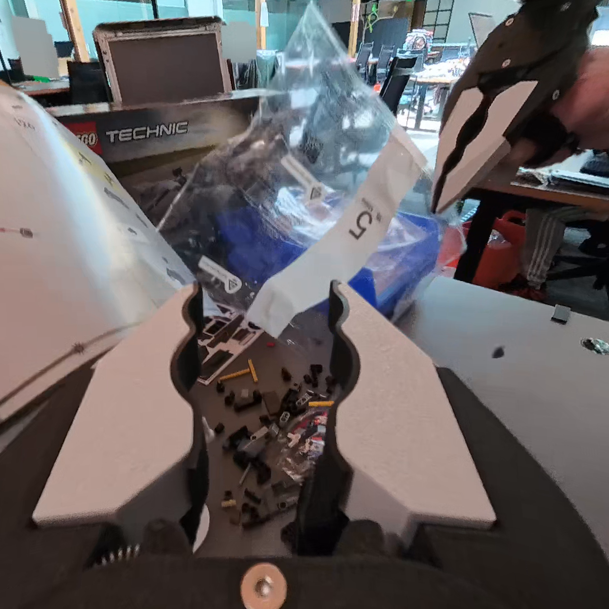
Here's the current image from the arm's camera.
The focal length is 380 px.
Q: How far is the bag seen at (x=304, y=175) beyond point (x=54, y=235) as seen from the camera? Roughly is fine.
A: Around 3 inches.
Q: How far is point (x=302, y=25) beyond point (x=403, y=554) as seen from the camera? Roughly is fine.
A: Around 9 inches.
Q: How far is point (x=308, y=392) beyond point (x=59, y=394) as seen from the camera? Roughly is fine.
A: Around 14 inches.
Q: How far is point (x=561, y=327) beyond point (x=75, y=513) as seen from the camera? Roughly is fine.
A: Around 20 inches.
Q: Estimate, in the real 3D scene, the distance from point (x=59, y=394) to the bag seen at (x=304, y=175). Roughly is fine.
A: Around 9 inches.
